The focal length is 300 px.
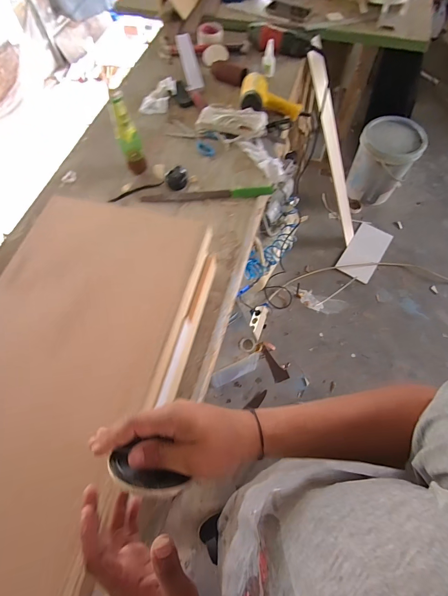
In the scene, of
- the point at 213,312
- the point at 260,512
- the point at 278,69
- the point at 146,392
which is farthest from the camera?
the point at 278,69

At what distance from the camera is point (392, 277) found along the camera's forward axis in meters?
1.585

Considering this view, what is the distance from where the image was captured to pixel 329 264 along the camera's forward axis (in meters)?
1.620

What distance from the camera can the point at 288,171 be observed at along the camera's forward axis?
51.52 inches

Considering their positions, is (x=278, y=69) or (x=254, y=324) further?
(x=254, y=324)

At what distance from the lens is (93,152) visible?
89.9 cm

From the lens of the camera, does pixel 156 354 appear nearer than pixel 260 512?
No

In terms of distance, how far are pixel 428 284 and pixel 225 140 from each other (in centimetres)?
131.5

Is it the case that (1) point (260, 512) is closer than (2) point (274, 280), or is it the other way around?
(1) point (260, 512)

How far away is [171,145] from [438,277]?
1481 millimetres

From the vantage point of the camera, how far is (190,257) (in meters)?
0.507

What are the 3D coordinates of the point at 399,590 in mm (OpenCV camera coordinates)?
(88, 147, 149)

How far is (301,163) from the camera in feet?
5.113

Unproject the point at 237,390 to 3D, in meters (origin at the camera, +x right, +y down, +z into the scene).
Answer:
(0.060, 0.422, 1.349)

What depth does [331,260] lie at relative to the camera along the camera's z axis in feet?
5.348

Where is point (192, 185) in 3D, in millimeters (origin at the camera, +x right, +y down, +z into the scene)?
(-89, -320, 840)

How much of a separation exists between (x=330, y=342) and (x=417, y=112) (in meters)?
1.941

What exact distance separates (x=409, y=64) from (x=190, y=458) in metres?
2.100

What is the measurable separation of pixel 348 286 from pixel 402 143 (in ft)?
2.554

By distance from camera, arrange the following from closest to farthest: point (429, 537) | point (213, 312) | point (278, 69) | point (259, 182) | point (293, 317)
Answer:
1. point (429, 537)
2. point (213, 312)
3. point (259, 182)
4. point (278, 69)
5. point (293, 317)

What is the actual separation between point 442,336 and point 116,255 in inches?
63.11

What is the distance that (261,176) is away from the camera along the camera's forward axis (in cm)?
82.8

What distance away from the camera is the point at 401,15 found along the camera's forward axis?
1.032 meters
